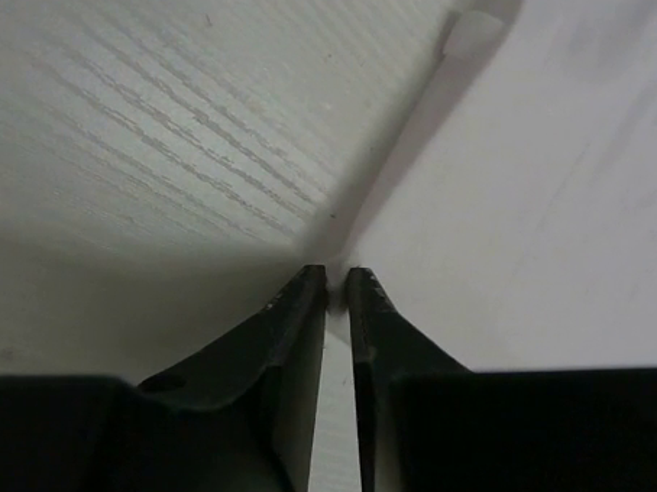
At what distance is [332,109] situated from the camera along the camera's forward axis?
14.6cm

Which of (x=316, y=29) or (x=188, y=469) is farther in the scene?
(x=316, y=29)

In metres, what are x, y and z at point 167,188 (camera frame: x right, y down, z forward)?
(-0.035, -0.013, 0.124)

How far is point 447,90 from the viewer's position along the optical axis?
166 millimetres

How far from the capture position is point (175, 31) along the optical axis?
11.8cm

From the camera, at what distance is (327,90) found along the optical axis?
144 millimetres

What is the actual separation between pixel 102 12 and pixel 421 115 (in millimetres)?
90

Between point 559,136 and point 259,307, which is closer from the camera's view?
point 259,307

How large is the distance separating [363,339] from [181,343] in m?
0.057

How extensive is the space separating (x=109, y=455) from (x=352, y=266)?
4.87 inches

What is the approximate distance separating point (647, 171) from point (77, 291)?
9.77 inches

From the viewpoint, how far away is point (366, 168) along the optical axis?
0.157 metres

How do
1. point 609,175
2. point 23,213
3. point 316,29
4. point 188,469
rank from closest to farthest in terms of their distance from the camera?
point 188,469
point 23,213
point 316,29
point 609,175

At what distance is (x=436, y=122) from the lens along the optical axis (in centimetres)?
16.5

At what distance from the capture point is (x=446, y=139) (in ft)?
0.555

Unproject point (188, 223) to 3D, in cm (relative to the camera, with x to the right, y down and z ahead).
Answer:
(-3.2, -0.5, 12.9)

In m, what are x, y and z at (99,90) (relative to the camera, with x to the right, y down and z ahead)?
(-0.045, -0.031, 0.111)

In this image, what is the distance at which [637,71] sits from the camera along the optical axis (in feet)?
0.752

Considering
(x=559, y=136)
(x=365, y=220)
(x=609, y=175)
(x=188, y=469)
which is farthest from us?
(x=609, y=175)

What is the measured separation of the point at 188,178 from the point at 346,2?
6.1 cm

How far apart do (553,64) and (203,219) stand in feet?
0.455

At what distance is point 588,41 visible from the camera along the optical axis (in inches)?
8.03

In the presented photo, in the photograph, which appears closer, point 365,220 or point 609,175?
point 365,220
